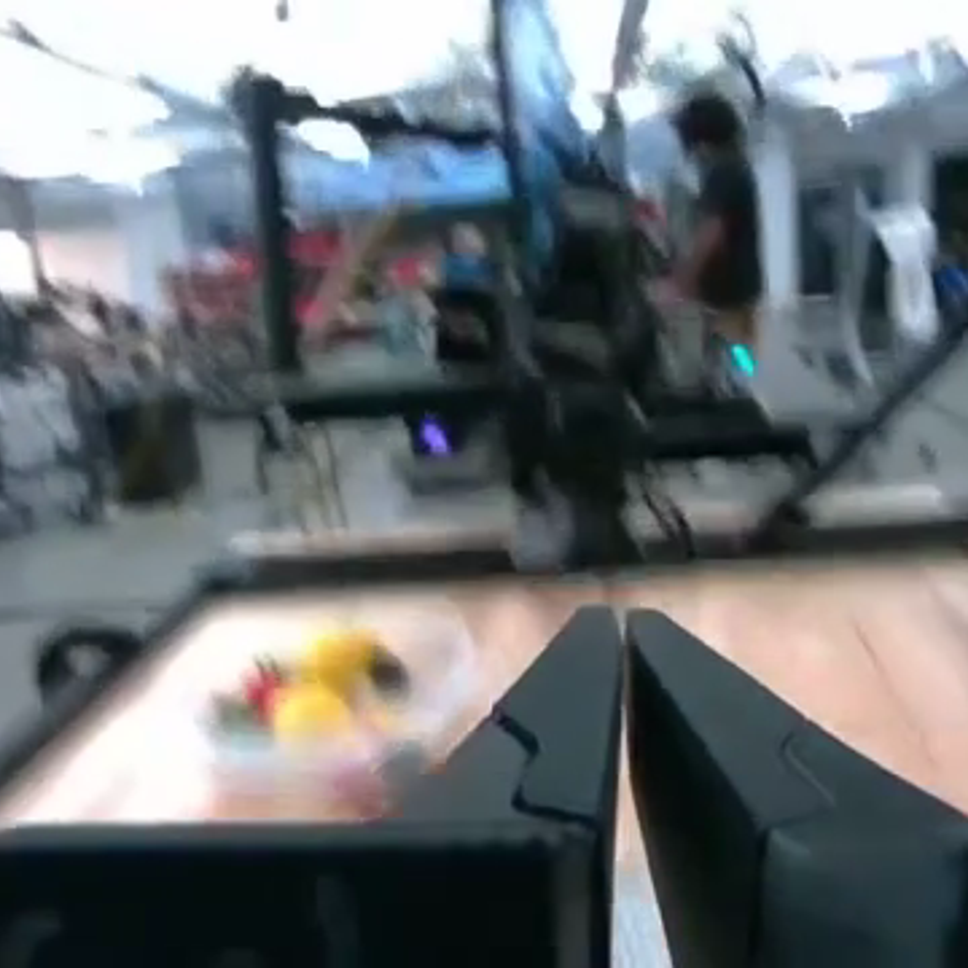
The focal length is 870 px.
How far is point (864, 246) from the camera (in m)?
4.13
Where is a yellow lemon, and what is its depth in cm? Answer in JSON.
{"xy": [313, 716], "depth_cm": 50.1}
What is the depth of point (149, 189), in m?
3.92
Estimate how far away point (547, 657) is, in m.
0.09
